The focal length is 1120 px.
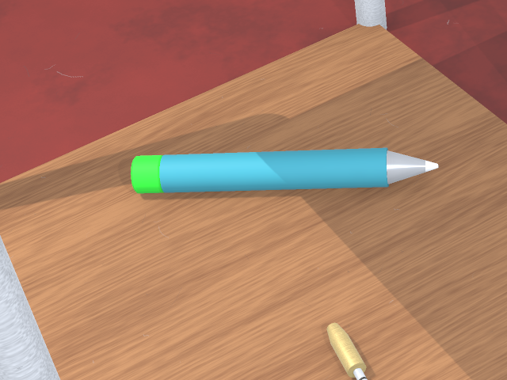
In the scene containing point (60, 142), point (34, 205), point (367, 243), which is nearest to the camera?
point (367, 243)

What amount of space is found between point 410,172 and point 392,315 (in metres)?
0.077

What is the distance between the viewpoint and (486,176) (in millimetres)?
510

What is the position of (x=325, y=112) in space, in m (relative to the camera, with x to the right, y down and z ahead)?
(0.036, -0.039, 0.562)

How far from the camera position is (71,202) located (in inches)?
21.22

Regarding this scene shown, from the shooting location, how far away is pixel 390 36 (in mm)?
601

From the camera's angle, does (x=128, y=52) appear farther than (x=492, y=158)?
Yes

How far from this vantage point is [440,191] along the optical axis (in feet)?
1.662

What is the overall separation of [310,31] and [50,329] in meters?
0.242

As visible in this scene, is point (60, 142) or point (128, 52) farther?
point (128, 52)

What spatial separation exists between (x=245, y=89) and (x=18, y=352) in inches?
12.68

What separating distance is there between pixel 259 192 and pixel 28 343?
0.251 meters

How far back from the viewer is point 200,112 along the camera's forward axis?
0.577m

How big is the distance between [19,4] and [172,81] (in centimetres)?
14.4

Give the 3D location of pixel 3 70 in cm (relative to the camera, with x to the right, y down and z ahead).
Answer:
(-14.3, -6.8, 64.5)

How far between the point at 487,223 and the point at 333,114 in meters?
0.108

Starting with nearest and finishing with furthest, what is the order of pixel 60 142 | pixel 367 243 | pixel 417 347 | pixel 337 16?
pixel 417 347
pixel 367 243
pixel 60 142
pixel 337 16

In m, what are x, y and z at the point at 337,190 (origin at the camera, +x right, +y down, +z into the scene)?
(0.038, 0.000, 0.517)

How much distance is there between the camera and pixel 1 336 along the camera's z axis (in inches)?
10.91

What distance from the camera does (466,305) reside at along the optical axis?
0.455m

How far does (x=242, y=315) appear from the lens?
46.9 cm

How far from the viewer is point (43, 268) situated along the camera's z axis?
1.665 ft

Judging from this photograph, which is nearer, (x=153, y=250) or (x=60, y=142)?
(x=153, y=250)
